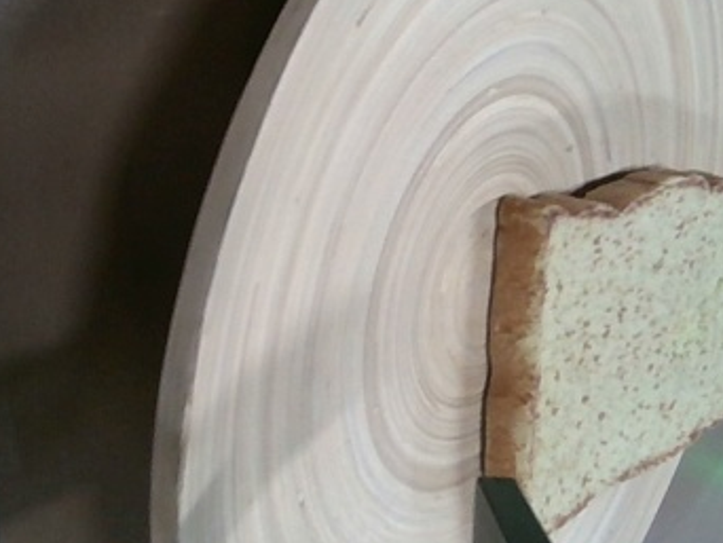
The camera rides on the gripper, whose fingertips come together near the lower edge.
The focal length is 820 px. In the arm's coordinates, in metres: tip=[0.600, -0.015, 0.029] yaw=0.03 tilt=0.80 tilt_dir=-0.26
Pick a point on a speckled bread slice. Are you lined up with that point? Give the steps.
Speckled bread slice: pixel (628, 286)
Where the gripper would land if lowered straight down: (231, 523)
Error right in the picture ≈ 0.170 m
Error up in the picture ≈ 0.003 m
Picture right, in the arm's axes = (cos(yaw), sin(yaw)) = (cos(0.03), sin(0.03)) = (1.000, 0.030)
Picture up, in the arm's axes = (-sin(yaw), cos(yaw)) = (-0.030, 1.000)
Move = error right × picture right + error up × picture up = 0.170 × (1.000, 0.030) + 0.003 × (-0.030, 1.000) = (0.170, 0.008) m
Goal = tip + move = (0.600, -0.015) + (0.170, 0.008) = (0.770, -0.007) m
Length of the move = √(0.170² + 0.008²) = 0.170 m
Lined up (within 0.02 m)? 0.170 ≥ 0.02, so no
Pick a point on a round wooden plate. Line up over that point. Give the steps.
Round wooden plate: pixel (529, 11)
Where the gripper would land if lowered straight down: (231, 523)
Error right in the picture ≈ 0.118 m
Error up in the picture ≈ 0.095 m
Picture right, in the arm's axes = (cos(yaw), sin(yaw)) = (cos(0.03), sin(0.03)) = (1.000, 0.030)
Picture up, in the arm's axes = (-sin(yaw), cos(yaw)) = (-0.030, 1.000)
Move = error right × picture right + error up × picture up = 0.118 × (1.000, 0.030) + 0.095 × (-0.030, 1.000) = (0.115, 0.099) m
Goal = tip + move = (0.600, -0.015) + (0.115, 0.099) = (0.715, 0.084) m
Length of the move = √(0.115² + 0.099²) = 0.152 m
Lined up before the move (within 0.02 m)? 0.152 ≥ 0.02, so no
